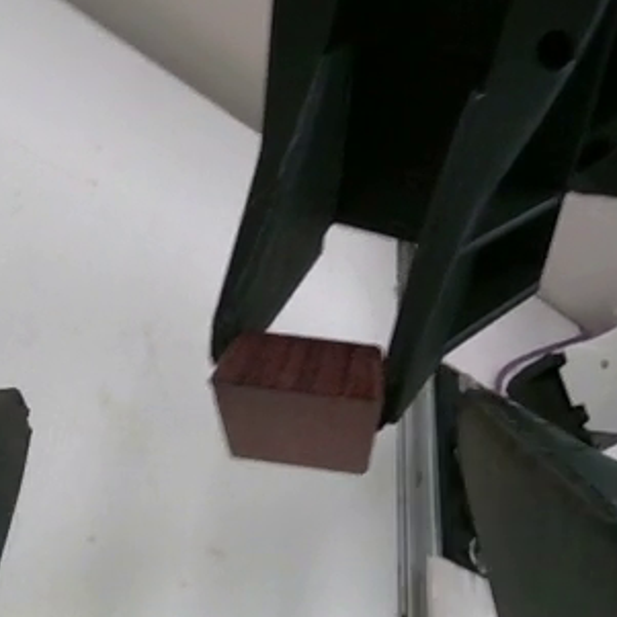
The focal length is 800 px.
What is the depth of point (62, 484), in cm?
45.6
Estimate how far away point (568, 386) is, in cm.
60.4
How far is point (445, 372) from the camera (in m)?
0.748
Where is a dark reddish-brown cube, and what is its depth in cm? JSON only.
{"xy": [300, 400], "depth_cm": 13.8}
